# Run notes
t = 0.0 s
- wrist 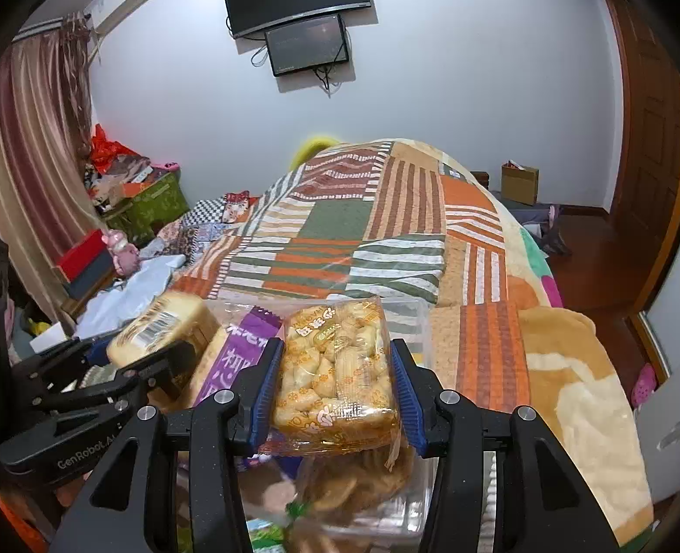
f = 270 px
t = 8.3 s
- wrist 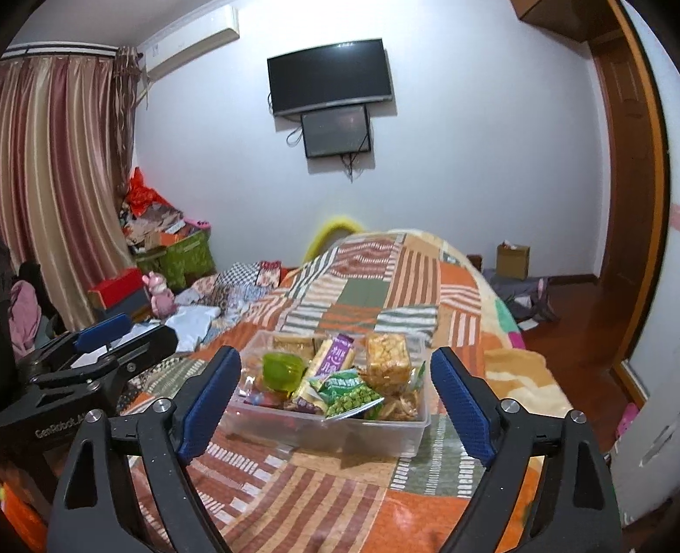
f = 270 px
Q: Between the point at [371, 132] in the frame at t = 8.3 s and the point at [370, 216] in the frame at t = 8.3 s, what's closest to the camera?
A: the point at [371, 132] in the frame at t = 8.3 s
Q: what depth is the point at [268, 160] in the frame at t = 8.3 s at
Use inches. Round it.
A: approx. 63 in
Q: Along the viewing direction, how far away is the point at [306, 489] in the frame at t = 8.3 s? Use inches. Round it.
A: approx. 9 in
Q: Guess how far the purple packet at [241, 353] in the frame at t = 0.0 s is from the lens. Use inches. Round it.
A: approx. 6 in
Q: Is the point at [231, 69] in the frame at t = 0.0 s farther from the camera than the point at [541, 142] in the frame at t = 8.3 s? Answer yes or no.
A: no
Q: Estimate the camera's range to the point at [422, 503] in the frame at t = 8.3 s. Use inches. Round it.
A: approx. 7 in
